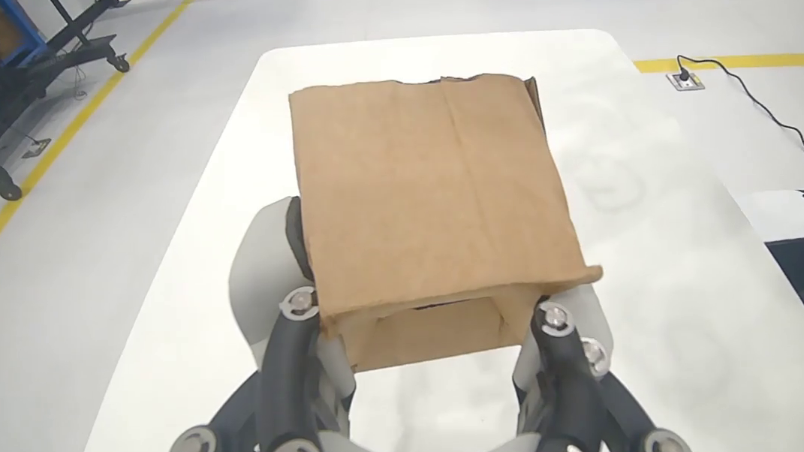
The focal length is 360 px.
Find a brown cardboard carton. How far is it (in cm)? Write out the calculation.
Location: (438, 224)
Edge pixels: (305, 234), (563, 191)
Span in the image = √((563 - 305)² + (234 - 191)²) = 262 px
True span ≈ 7.3 cm
Distance = focal length × true span / span in the image = 360 × 7.3 / 262 = 10.0 cm
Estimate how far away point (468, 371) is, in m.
0.278
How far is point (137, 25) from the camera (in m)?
2.337
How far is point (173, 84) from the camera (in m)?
1.797
